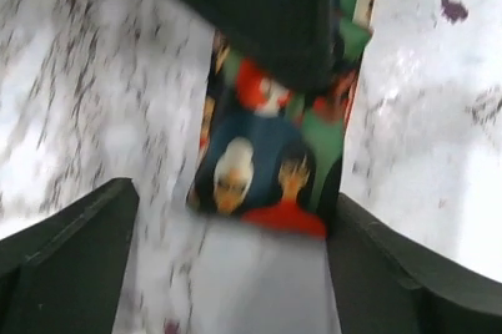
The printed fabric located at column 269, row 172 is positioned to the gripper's right.
